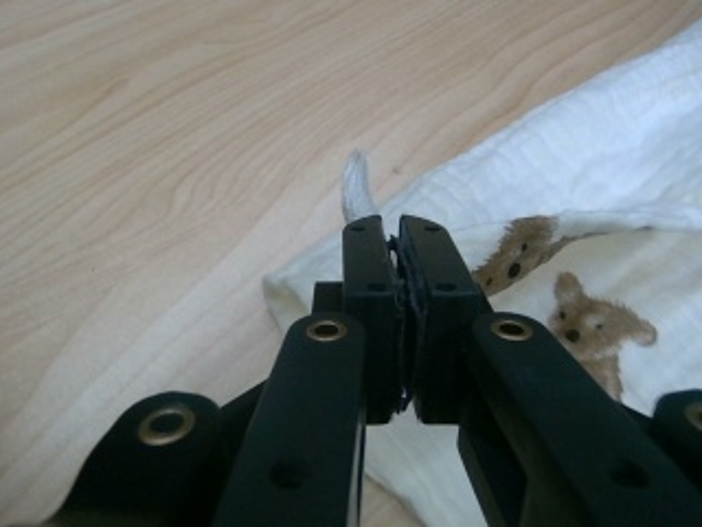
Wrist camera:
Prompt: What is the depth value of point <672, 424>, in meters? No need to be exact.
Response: 0.06 m

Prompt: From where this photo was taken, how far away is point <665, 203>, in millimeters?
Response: 195 mm

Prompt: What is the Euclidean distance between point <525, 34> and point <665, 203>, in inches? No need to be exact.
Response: 5 in

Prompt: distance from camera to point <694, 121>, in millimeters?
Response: 213 mm

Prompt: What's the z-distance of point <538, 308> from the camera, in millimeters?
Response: 169 mm

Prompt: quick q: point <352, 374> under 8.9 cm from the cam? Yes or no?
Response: Yes

